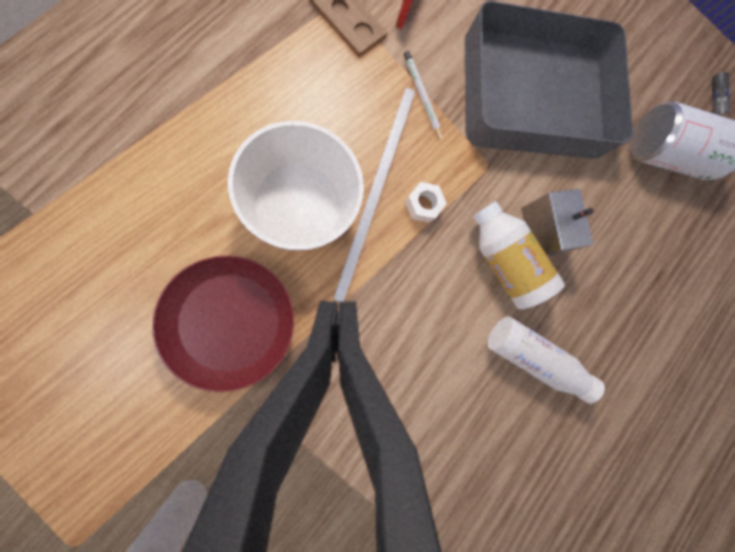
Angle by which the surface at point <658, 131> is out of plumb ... 0 deg
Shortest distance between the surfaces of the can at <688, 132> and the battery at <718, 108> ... 50 millimeters
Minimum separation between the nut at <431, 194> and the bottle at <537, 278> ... 35 millimeters
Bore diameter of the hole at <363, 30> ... 24 millimeters
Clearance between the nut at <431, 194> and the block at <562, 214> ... 109 millimeters
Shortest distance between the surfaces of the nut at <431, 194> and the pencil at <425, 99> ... 69 millimeters
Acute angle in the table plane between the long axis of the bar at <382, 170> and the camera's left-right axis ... 72 deg
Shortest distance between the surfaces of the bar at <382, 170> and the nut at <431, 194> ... 32 millimeters
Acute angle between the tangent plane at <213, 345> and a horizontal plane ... 0 deg
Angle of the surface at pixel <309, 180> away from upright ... 90 deg
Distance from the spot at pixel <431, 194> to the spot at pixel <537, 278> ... 152 millimeters
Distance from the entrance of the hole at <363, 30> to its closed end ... 6 millimeters
